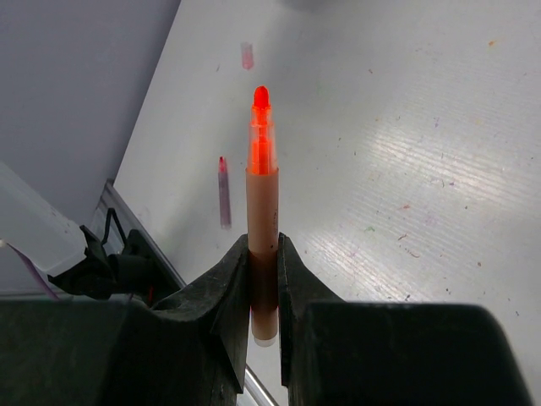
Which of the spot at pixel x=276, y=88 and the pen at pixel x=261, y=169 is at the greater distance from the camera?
The farther one is the spot at pixel x=276, y=88.
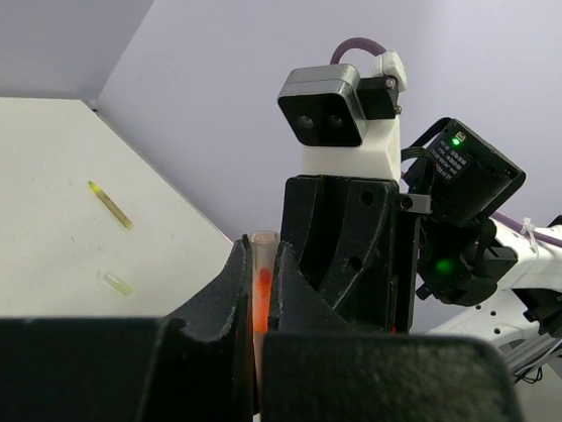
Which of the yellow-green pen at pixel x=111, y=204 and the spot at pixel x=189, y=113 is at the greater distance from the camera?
The farther one is the spot at pixel x=189, y=113.
